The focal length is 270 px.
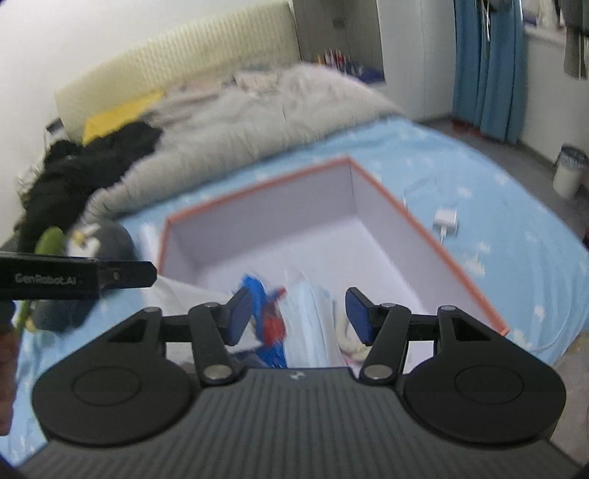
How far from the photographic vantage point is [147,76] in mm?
1412

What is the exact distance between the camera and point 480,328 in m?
0.068

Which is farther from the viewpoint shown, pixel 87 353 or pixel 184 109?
pixel 184 109

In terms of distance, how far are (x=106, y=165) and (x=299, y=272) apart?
63.9 cm

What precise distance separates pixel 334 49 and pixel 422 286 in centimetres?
197.6

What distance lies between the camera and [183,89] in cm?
151.2

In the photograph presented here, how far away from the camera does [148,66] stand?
4.518ft

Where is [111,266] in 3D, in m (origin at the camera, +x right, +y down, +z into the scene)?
(-0.109, 0.023, 0.131)

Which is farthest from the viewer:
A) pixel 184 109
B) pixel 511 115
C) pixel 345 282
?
pixel 511 115

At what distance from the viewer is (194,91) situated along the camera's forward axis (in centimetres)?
100.1

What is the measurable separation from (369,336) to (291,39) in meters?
1.992

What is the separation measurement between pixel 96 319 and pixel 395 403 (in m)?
0.547

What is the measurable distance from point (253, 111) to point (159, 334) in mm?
864

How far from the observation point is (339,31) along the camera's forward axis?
1635mm

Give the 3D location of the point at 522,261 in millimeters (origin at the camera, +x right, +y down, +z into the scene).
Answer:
(355, 54, 327)

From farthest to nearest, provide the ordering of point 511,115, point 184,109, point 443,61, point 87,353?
point 443,61 → point 511,115 → point 184,109 → point 87,353

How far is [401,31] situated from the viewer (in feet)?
4.426

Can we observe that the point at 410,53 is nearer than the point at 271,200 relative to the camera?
No

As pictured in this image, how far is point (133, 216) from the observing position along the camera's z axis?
0.613 meters

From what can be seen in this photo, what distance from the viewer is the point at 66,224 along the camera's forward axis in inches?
20.92

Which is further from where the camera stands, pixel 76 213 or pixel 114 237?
pixel 76 213

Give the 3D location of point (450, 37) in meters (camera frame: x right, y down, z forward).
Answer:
(1.128, -1.415, 1.439)

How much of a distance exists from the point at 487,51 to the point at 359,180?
1903 millimetres
